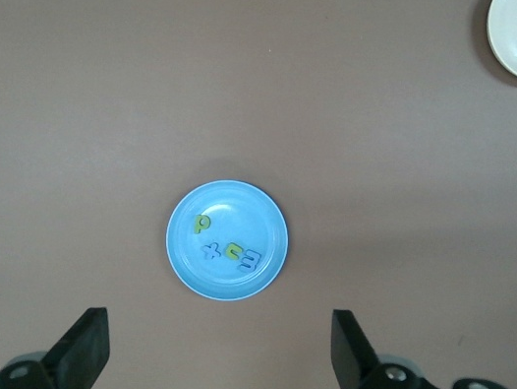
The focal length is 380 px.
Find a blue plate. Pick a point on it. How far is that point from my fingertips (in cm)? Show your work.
Where the fingertips would meet: at (220, 331), depth ≈ 16.4 cm
Blue plate: at (226, 231), depth ≈ 64.4 cm
Ahead = object depth − fingertip depth = 64.4 − 16.4 = 48.0 cm
Right of the fingertips ≈ -1.9 cm
Down from the fingertips ≈ 1.3 cm
Total distance = √(ahead² + right² + down²) = √(48.0² + (-1.9)² + 1.3²) = 48.1 cm
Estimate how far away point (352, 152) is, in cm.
64.7
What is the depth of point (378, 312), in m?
0.657
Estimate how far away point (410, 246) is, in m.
0.654
